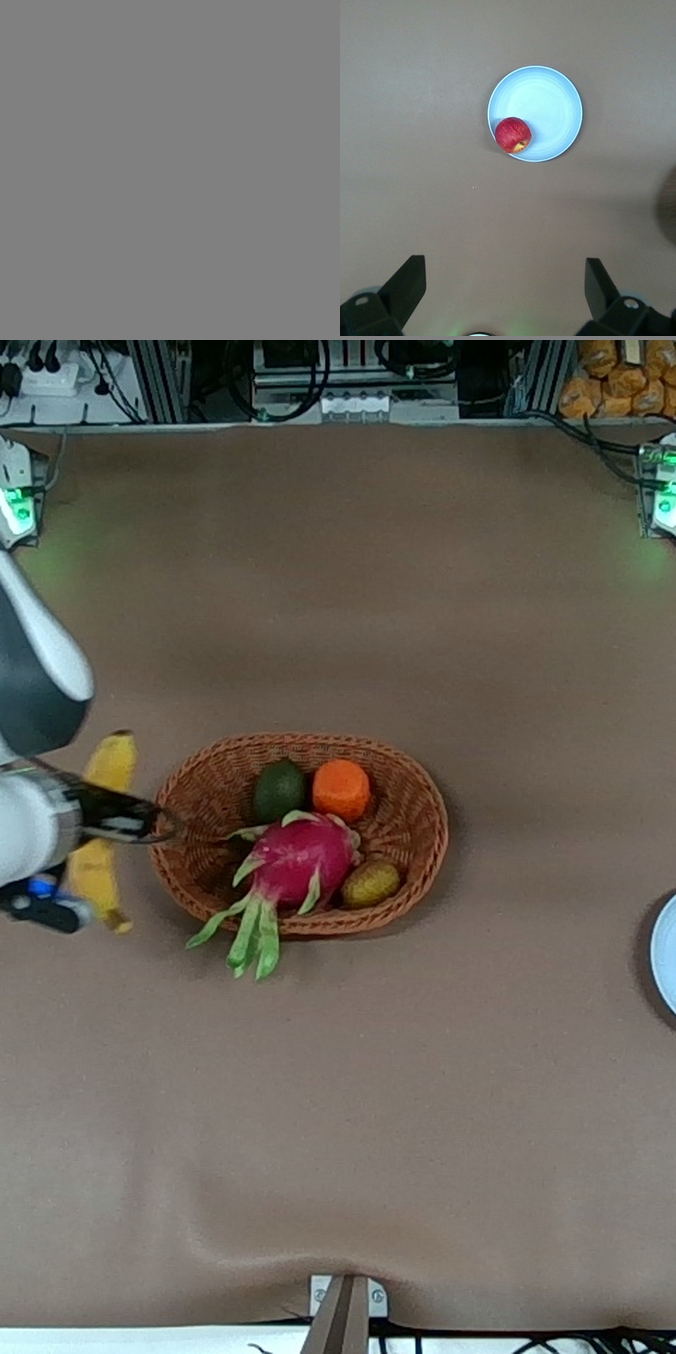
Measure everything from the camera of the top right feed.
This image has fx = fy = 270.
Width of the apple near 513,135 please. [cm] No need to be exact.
7 centimetres
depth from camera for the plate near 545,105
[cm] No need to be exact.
59 centimetres
